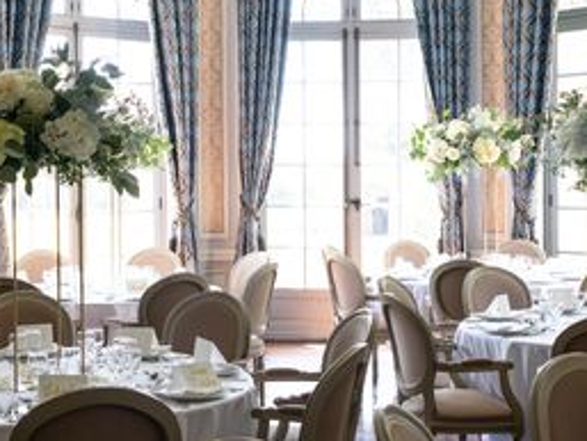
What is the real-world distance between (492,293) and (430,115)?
3245mm

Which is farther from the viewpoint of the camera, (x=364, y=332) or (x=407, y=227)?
(x=407, y=227)

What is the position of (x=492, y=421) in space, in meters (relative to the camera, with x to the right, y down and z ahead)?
(0.90, 0.91, 5.39)

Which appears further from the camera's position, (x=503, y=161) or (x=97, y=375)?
(x=503, y=161)

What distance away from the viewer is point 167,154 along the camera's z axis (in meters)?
9.71

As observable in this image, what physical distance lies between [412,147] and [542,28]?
146cm

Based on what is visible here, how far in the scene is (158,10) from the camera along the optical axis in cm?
965

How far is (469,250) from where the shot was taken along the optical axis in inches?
396

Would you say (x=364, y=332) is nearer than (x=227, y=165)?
Yes

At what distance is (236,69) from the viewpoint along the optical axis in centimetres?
1008

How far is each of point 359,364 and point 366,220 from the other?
6.49 m

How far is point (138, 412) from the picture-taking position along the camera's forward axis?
125 inches

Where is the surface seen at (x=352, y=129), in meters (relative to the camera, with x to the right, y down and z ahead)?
(0.53, -0.82, 10.48)

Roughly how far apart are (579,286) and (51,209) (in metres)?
4.35

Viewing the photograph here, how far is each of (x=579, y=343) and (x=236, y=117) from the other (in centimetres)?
593

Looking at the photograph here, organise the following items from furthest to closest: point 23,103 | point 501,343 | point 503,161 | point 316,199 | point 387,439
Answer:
point 316,199, point 503,161, point 501,343, point 23,103, point 387,439

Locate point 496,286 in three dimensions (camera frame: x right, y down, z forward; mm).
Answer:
(1220, 397, 7135)

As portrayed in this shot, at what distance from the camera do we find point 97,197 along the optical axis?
32.5 ft

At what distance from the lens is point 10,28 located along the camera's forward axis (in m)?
8.63

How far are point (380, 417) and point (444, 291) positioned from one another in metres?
4.88

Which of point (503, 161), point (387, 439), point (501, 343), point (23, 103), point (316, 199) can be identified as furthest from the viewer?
point (316, 199)

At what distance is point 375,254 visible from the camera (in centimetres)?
1047

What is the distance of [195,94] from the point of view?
388 inches
